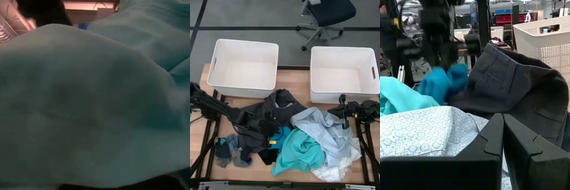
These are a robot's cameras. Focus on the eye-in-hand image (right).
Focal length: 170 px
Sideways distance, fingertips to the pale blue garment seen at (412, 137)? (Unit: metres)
That's 0.088 m left.
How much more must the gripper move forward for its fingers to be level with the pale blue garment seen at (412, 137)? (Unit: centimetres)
5.6 cm along the approach axis.
